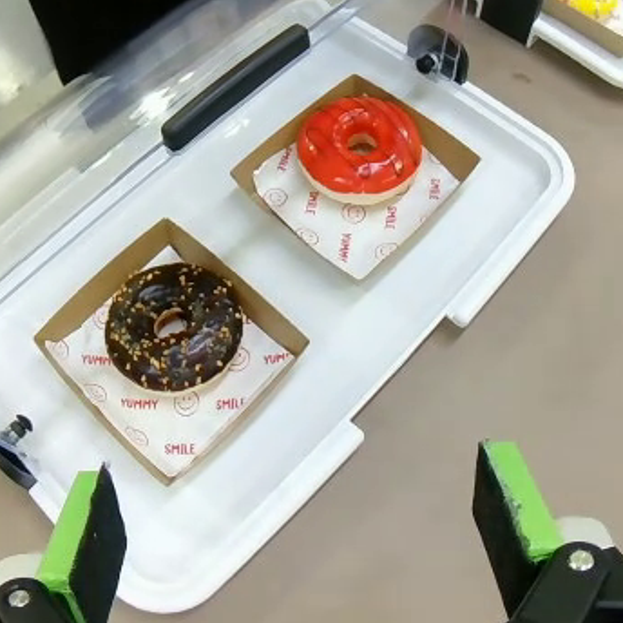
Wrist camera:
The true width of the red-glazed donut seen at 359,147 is 9.2 cm.
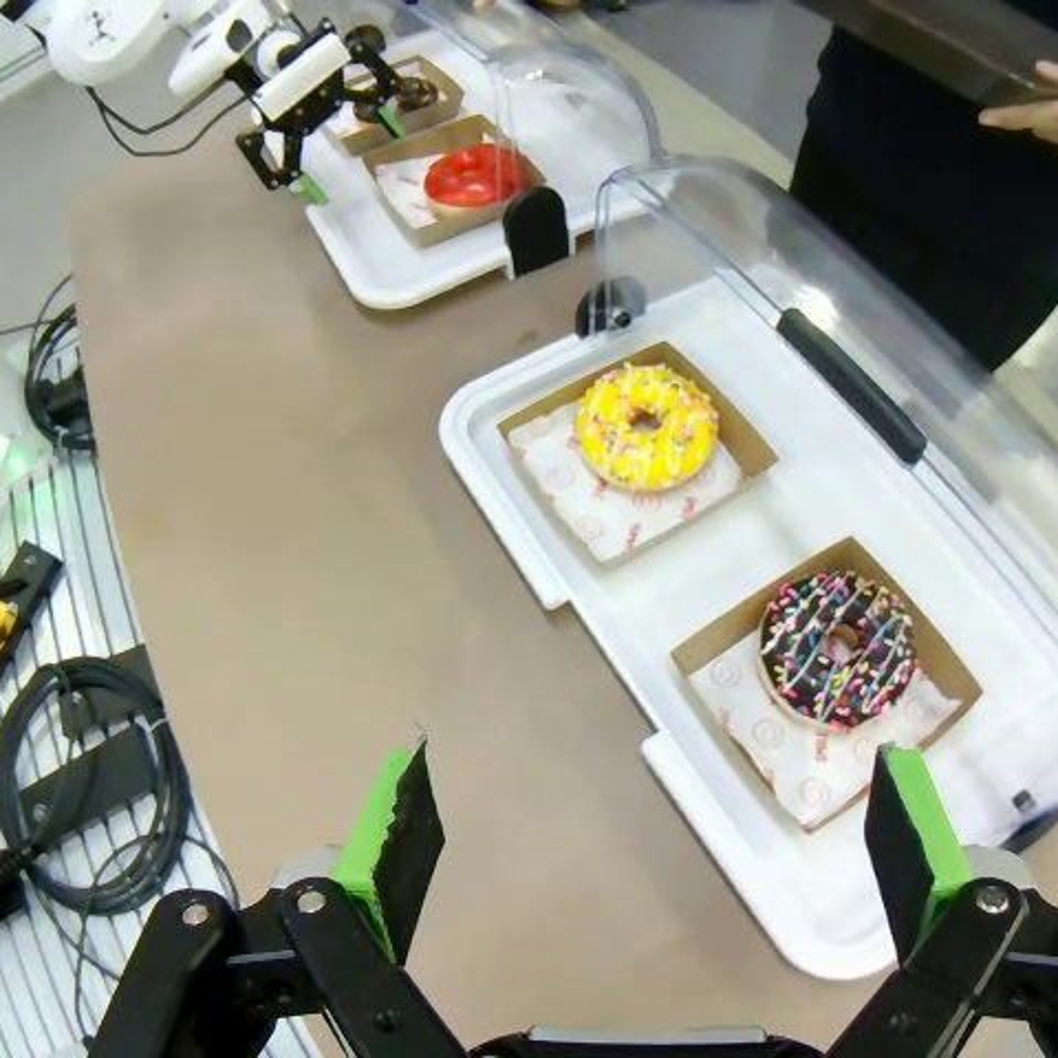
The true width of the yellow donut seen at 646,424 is 9.2 cm.
